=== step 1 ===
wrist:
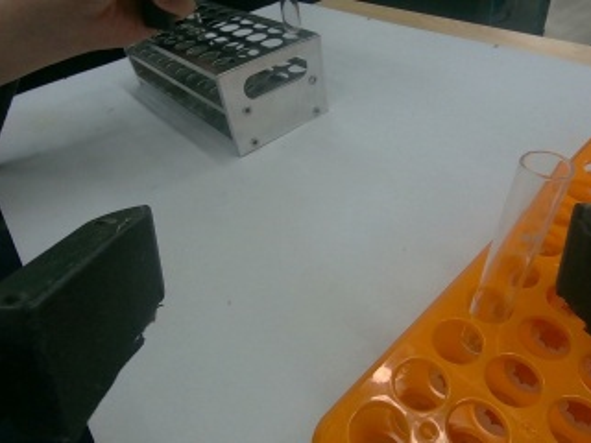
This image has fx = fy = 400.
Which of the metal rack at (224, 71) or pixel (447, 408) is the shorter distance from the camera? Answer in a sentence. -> Pixel (447, 408) is nearer the lens.
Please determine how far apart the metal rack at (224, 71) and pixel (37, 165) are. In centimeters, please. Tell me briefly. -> 21.8 cm
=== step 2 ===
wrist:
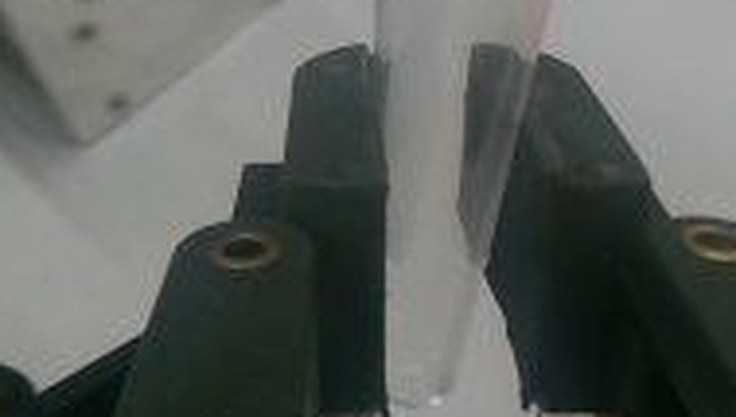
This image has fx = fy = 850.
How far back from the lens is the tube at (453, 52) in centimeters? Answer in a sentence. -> I'd estimate 6.0 cm.
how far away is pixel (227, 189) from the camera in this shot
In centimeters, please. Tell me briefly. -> Approximately 25.2 cm.
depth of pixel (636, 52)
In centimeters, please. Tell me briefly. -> Approximately 26.3 cm.
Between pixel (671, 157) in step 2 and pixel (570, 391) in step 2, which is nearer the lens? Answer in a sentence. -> That's pixel (570, 391) in step 2.
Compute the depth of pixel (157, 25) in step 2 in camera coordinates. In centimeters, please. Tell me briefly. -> Close to 26.3 cm.
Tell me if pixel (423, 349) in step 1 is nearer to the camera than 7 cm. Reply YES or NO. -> NO
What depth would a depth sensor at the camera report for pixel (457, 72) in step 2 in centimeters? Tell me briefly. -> Close to 6.1 cm.
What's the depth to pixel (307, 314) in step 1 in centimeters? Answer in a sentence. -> It's 22.4 cm away.
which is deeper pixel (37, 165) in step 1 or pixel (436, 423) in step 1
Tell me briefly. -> Farther: pixel (37, 165) in step 1
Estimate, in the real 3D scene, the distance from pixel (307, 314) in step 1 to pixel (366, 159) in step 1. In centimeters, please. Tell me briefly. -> approx 14.9 cm
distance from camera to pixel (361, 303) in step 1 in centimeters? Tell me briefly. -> About 22.3 cm.
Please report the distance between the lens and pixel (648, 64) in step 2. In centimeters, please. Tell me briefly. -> 26.0 cm from the camera.
